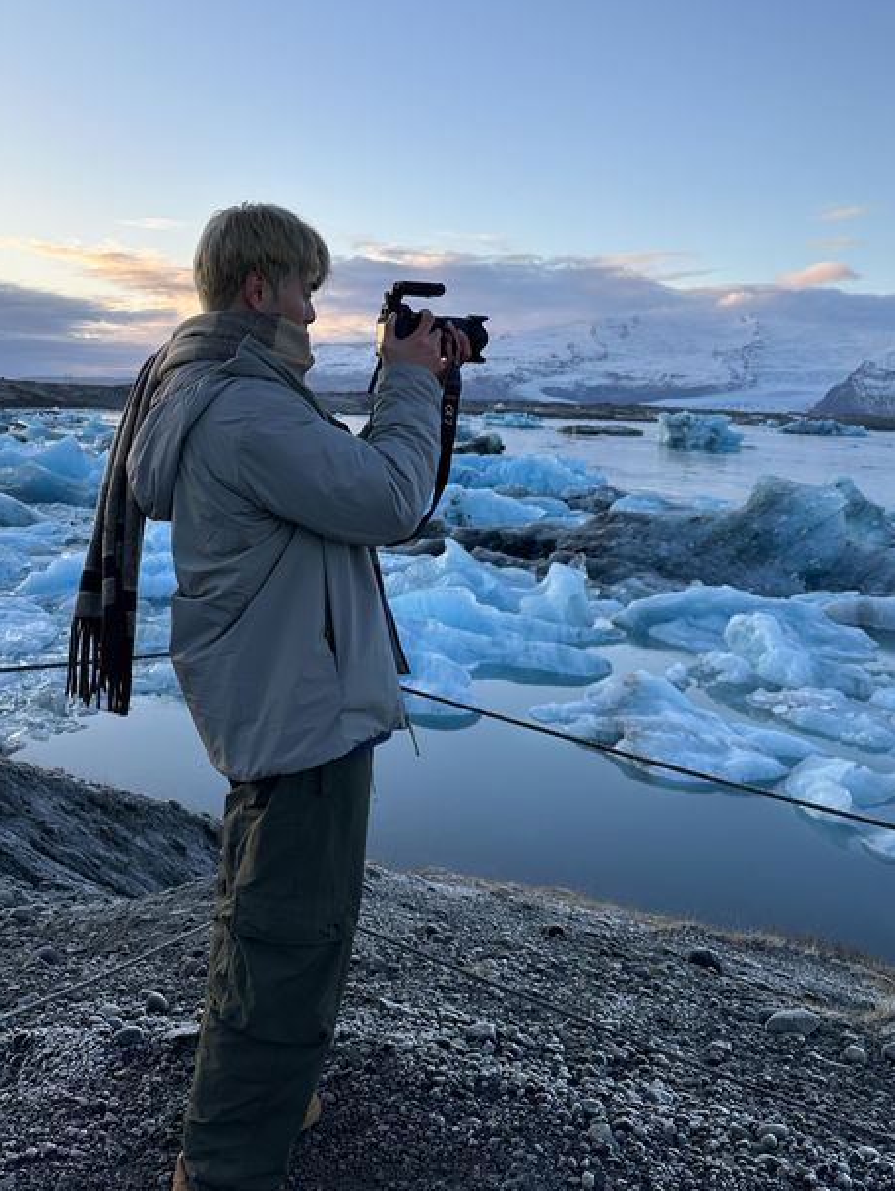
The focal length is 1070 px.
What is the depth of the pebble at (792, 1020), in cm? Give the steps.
Opposite edges: (766, 1019), (820, 1024)
Real size ~ 12.6 cm
Apparent size = sqrt((820 - 766)**2 + (1024 - 1019)**2) = 54 px
Depth = focal length * real size / apparent size = 1070 * 12.6 / 54 = 249.7 cm
